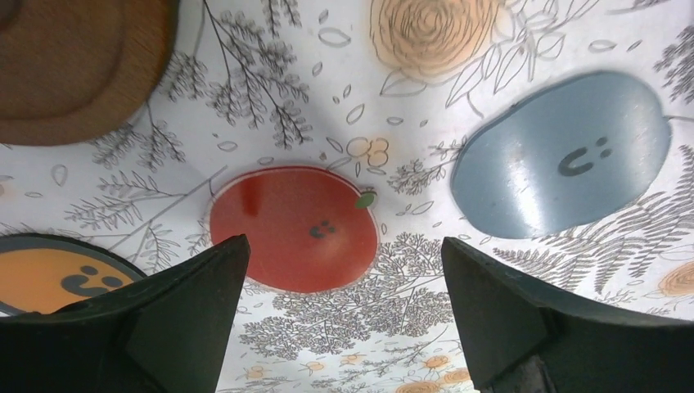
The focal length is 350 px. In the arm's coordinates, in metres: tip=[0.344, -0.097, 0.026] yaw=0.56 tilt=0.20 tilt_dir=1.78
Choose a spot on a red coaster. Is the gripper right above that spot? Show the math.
Red coaster: at (285, 205)
Where the gripper would land: (341, 218)
Error right in the picture: about -0.024 m
Error up in the picture: about 0.008 m
Picture right, in the arm's axes = (cos(yaw), sin(yaw)) = (cos(0.56), sin(0.56)) = (0.847, 0.531)
Picture up, in the arm's axes = (-sin(yaw), cos(yaw)) = (-0.531, 0.847)
Move = error right * picture right + error up * picture up = -0.024 * (0.847, 0.531) + 0.008 * (-0.531, 0.847) = (-0.025, -0.006) m
New position = tip + move = (0.344, -0.097) + (-0.025, -0.006) = (0.319, -0.103) m
Distance to move = sqrt((-0.025)^2 + (-0.006)^2) = 0.026 m
Lined up (within 0.02 m)? 0.026 >= 0.02, so no
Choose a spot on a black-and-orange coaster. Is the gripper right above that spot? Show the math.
Black-and-orange coaster: at (59, 270)
Where the gripper would land: (341, 218)
Error right in the picture: about -0.141 m
Error up in the picture: about -0.029 m
Picture right, in the arm's axes = (cos(yaw), sin(yaw)) = (cos(0.56), sin(0.56)) = (0.847, 0.531)
Picture up, in the arm's axes = (-sin(yaw), cos(yaw)) = (-0.531, 0.847)
Move = error right * picture right + error up * picture up = -0.141 * (0.847, 0.531) + (-0.029) * (-0.531, 0.847) = (-0.104, -0.099) m
New position = tip + move = (0.344, -0.097) + (-0.104, -0.099) = (0.240, -0.196) m
Distance to move = sqrt((-0.104)^2 + (-0.099)^2) = 0.144 m
Lined up (within 0.02 m)? 0.144 >= 0.02, so no
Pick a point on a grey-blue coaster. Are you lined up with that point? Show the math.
Grey-blue coaster: at (562, 161)
Where the gripper would land: (341, 218)
Error right in the picture: about 0.093 m
Error up in the picture: about 0.028 m
Picture right, in the arm's axes = (cos(yaw), sin(yaw)) = (cos(0.56), sin(0.56)) = (0.847, 0.531)
Picture up, in the arm's axes = (-sin(yaw), cos(yaw)) = (-0.531, 0.847)
Move = error right * picture right + error up * picture up = 0.093 * (0.847, 0.531) + 0.028 * (-0.531, 0.847) = (0.064, 0.073) m
New position = tip + move = (0.344, -0.097) + (0.064, 0.073) = (0.408, -0.024) m
Distance to move = sqrt(0.064^2 + 0.073^2) = 0.097 m
Lined up (within 0.02 m)? 0.097 >= 0.02, so no
